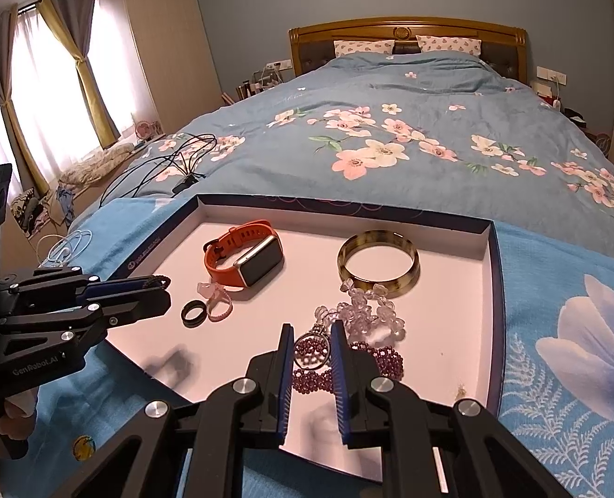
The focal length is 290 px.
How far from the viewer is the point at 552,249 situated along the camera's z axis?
0.592 ft

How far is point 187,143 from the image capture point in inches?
38.44

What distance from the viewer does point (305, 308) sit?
0.196 m

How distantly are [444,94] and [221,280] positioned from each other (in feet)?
4.065

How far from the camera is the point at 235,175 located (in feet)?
1.737

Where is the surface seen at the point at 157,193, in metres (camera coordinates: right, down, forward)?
(-0.403, -0.154, 0.689)

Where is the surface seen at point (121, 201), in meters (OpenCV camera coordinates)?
(-0.340, -0.091, 0.442)

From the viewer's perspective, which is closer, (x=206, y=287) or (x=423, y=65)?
(x=206, y=287)

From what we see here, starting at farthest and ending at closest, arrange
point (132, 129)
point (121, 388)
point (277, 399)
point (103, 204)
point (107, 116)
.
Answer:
point (132, 129)
point (107, 116)
point (103, 204)
point (121, 388)
point (277, 399)

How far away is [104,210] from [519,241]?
0.608m

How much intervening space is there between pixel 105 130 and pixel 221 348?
2.605 metres

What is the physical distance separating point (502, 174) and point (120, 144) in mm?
2676

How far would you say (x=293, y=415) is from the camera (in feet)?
0.456

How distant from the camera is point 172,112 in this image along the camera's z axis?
214.5 centimetres

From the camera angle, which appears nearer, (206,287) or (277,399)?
(277,399)

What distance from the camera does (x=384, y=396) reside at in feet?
0.238

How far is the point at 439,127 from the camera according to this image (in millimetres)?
672

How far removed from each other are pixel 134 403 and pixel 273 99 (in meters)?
1.277

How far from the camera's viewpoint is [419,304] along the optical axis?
181 millimetres

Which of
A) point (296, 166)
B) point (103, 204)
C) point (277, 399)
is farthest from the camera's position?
point (103, 204)

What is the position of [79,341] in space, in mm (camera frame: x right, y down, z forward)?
(-110, 43, 100)

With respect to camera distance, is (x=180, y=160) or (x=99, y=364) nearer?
(x=99, y=364)

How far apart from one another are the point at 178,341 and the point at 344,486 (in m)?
0.152
